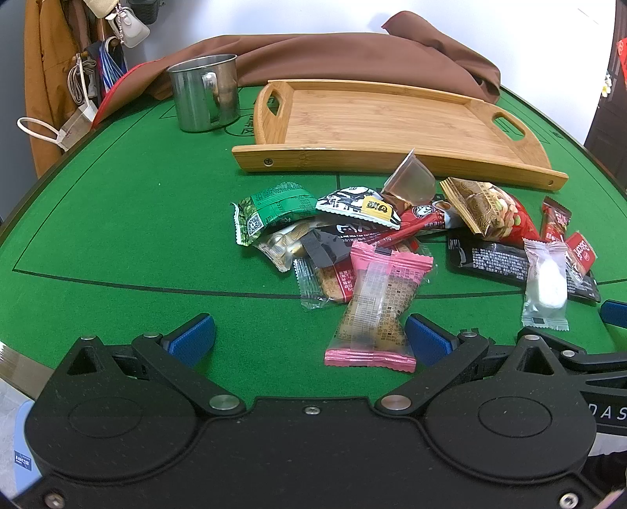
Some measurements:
Next: depth of the spot at pixel x=448, y=133 minus depth of the spot at pixel x=101, y=419. No need to be exact. Say it as you would aloud.
Eleven inches
Range to the spot at pixel x=231, y=299? No need to be exact. Say it as you would aloud.
Seven inches
Is it the spot at pixel x=475, y=95 or the spot at pixel x=432, y=147 that's farther from the camera?
The spot at pixel x=475, y=95
The spot at pixel x=219, y=66 and the spot at pixel x=519, y=101: which is further from the camera?
The spot at pixel x=519, y=101
How long would a straight line from the spot at pixel x=519, y=101 to the spot at pixel x=219, y=66 be? No need to be exact. Say it as you would aloud.
Thirty inches
